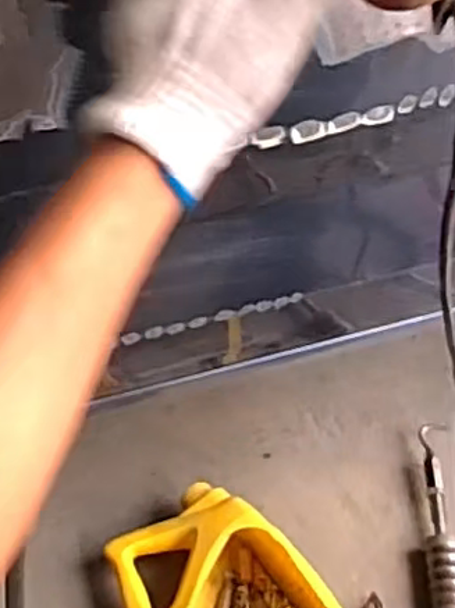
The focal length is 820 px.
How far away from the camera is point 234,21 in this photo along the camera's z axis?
314 millimetres

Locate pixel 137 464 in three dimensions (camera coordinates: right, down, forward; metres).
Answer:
(-0.124, 0.220, 1.104)

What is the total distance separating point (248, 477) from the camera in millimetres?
1125

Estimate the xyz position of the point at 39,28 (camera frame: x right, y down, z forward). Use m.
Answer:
(-0.103, -0.150, 0.461)

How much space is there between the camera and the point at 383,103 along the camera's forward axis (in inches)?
23.09

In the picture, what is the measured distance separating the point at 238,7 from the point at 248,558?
0.854 m

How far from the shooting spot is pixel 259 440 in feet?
3.823

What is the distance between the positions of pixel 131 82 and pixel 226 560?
0.819 metres

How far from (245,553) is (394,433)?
297mm

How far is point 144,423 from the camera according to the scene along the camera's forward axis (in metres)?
1.146

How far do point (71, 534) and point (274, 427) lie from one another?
0.327 meters

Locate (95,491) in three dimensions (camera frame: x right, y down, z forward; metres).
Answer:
(-0.177, 0.252, 1.075)

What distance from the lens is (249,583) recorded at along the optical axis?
102.1cm

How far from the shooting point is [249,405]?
1.200 meters

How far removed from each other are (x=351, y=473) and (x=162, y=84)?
35.43 inches

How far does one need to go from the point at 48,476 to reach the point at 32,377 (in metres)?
0.051

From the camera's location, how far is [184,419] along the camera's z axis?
1.165 meters

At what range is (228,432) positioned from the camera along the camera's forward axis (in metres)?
1.167
